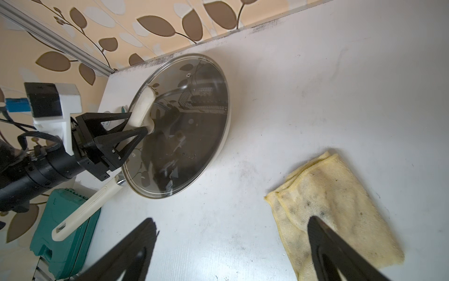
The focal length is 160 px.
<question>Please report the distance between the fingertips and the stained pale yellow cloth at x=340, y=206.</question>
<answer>around 233 mm</answer>
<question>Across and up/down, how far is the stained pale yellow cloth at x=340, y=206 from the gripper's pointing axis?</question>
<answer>right: 174 mm, then down: 108 mm</answer>
